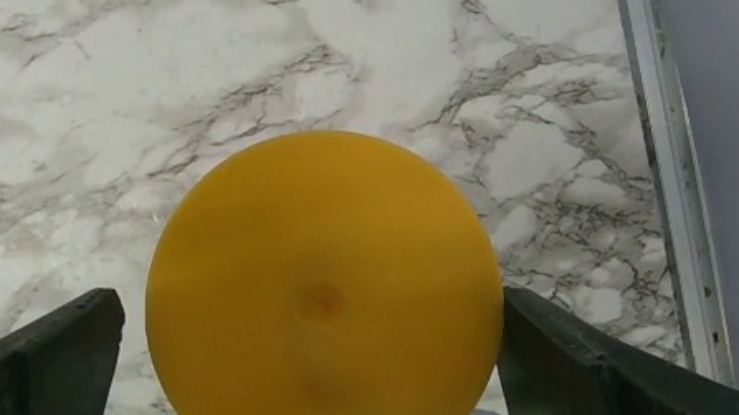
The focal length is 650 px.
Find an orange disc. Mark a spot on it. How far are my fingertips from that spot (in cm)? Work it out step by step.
Where the fingertips would meet: pixel (305, 299), depth ≈ 14.9 cm
Orange disc: pixel (323, 303), depth ≈ 13.3 cm
Ahead = object depth − fingertip depth = 13.3 − 14.9 = -1.6 cm
Right of the fingertips ≈ 0.4 cm
Down from the fingertips ≈ -0.1 cm
Total distance = √(ahead² + right² + down²) = √((-1.6)² + 0.4² + (-0.1)²) = 1.7 cm
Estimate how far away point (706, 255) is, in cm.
42.6
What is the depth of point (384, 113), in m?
0.37
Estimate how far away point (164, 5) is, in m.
0.37
